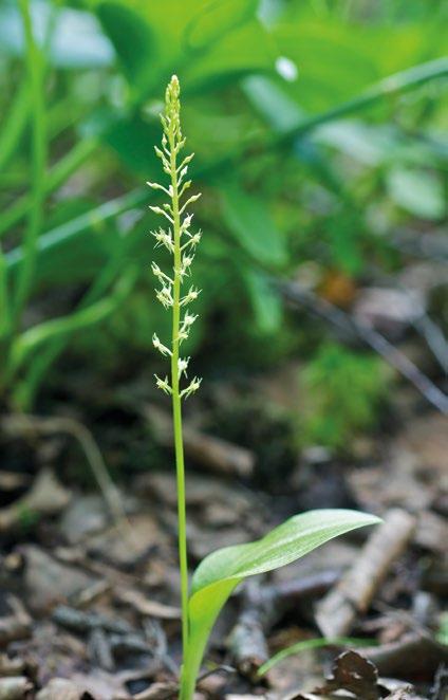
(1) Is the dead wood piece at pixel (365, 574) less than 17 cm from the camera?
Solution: nope
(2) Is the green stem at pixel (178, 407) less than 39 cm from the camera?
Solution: yep
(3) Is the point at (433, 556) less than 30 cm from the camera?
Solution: nope
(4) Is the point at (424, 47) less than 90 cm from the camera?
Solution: yep
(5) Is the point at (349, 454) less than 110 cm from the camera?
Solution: yep
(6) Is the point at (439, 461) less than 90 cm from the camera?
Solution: yep
